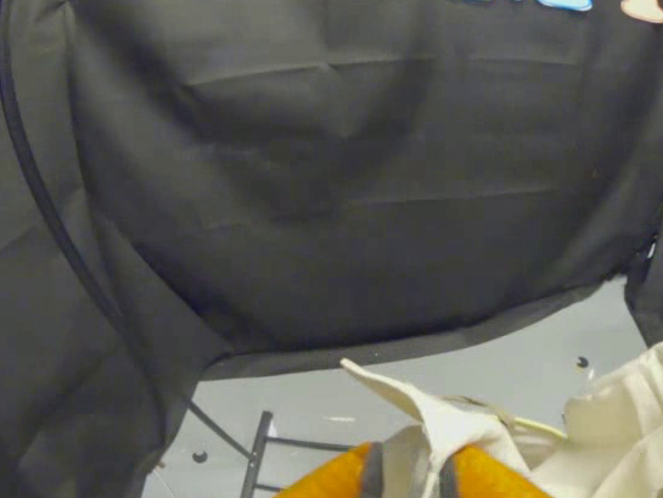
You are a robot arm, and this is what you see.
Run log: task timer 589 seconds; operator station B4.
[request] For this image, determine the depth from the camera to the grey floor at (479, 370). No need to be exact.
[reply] About 102cm.
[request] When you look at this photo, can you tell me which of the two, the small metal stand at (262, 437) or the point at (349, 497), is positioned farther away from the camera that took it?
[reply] The small metal stand at (262, 437).
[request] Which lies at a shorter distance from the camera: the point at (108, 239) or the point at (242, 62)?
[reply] The point at (242, 62).
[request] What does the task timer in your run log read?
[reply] 589 seconds
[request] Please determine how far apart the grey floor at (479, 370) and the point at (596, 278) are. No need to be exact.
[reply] About 54cm.
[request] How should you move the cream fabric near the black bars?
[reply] Lift it clear of the bars and move slowly so it doesn't snag.
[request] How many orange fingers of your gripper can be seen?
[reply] Two
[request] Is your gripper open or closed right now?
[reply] It looks closed on some cream fabric.
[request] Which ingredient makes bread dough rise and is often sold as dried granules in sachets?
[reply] Yeast
